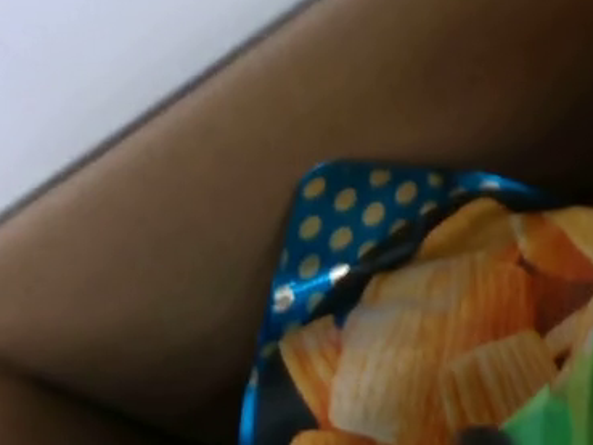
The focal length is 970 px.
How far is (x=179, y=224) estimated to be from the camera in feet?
0.72

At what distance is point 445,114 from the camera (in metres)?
0.24

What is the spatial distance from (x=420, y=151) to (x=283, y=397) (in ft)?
0.24

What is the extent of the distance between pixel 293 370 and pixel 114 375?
0.206 ft

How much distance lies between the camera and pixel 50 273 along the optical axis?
21.1cm

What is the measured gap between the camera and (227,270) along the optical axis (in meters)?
0.24

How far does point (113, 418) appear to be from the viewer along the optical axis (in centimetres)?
26.9

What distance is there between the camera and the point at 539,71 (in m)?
0.24

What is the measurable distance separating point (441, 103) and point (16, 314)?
4.25 inches

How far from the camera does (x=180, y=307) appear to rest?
0.24 metres

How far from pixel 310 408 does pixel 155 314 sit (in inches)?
2.24

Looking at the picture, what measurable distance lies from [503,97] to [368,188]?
0.04 meters

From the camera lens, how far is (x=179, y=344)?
0.26 m

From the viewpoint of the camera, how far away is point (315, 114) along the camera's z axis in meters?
0.21

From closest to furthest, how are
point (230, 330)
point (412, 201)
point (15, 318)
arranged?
point (15, 318) < point (412, 201) < point (230, 330)

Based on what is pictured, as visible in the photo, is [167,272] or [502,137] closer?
[167,272]

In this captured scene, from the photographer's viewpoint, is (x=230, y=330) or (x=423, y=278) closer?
(x=423, y=278)

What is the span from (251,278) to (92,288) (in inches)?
1.75

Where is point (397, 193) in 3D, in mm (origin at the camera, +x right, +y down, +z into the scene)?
(25, -7, 236)

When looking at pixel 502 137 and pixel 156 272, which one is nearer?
pixel 156 272

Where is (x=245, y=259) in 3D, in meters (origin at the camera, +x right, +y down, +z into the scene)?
(-0.013, 0.009, 0.242)

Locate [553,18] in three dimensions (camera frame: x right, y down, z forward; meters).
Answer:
(0.059, -0.047, 0.223)

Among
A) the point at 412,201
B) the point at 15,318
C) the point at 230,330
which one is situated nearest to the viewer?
the point at 15,318
